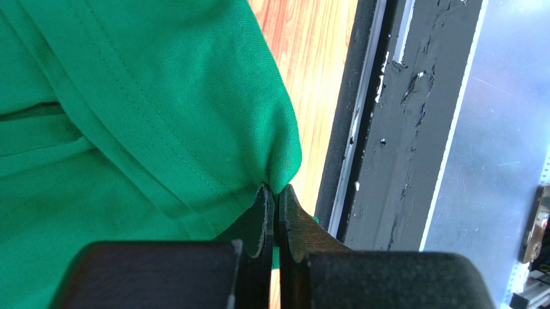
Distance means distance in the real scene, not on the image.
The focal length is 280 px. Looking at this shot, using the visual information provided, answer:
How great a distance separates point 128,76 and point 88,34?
0.067 feet

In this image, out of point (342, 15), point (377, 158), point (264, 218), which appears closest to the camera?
point (264, 218)

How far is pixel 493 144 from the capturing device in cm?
34.9

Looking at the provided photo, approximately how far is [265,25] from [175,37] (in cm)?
6.4

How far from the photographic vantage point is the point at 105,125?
116 millimetres

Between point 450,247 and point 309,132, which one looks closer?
point 309,132

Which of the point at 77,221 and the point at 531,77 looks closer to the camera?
the point at 77,221

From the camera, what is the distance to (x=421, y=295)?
0.099 feet

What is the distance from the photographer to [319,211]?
0.744 feet

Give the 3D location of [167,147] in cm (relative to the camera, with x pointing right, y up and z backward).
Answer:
(-5.1, 0.4, -12.7)

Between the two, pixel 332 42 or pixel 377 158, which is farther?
pixel 377 158

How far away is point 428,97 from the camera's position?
0.253 metres

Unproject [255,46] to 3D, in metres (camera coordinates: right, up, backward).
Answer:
(-0.010, 0.048, -0.121)

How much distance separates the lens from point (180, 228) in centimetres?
13.9

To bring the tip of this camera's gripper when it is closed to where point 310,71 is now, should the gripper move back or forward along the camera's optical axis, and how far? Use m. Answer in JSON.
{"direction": "forward", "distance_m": 0.034}

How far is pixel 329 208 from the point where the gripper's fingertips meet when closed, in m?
0.095

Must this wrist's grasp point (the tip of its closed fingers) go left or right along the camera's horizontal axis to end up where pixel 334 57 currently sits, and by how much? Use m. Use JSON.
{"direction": "right", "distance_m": 0.039}

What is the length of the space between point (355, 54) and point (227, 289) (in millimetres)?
228

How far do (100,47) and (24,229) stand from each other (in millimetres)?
80

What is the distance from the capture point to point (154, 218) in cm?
13.4

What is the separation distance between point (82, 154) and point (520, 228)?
62.2 cm

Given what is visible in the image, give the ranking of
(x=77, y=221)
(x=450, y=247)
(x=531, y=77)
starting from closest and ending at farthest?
(x=77, y=221) → (x=450, y=247) → (x=531, y=77)

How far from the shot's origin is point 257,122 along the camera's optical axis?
12.6cm

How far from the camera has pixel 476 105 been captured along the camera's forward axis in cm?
30.3

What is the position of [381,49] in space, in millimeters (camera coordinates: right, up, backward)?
(81, 85, -219)

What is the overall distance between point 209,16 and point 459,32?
0.821 ft

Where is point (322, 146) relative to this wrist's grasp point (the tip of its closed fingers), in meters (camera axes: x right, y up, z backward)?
(0.033, 0.027, -0.053)
